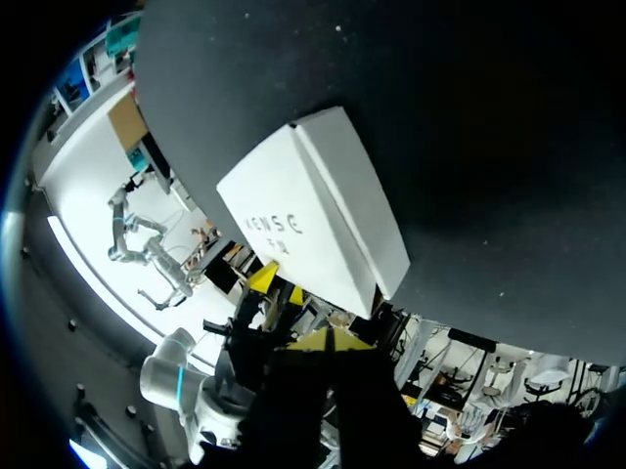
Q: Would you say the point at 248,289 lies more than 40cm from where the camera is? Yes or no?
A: no
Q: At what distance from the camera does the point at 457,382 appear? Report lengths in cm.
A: 220.3
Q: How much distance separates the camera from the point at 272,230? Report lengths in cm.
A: 17.8
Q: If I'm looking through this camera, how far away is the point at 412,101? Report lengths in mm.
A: 75
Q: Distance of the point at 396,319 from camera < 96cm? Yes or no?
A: no
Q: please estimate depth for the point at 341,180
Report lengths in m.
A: 0.108
